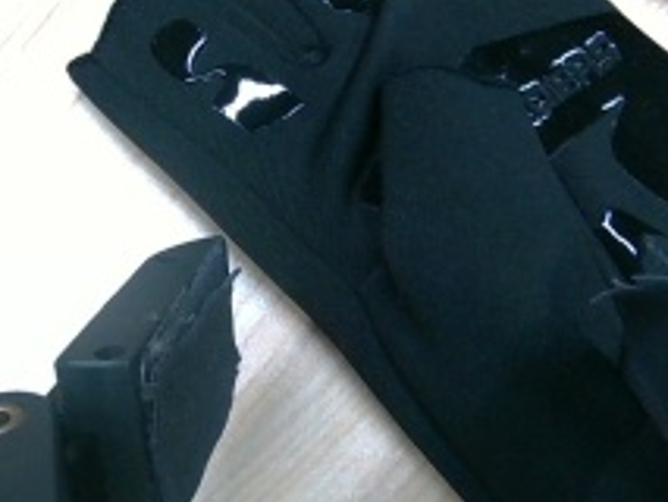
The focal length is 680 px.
range to the spot at column 39, row 136 (centimeters)	13.8
range to the spot at column 48, row 98 (centimeters)	14.2
range to the spot at column 274, row 487 (centimeters)	11.5
range to the spot at column 161, row 349 (centimeters)	7.7
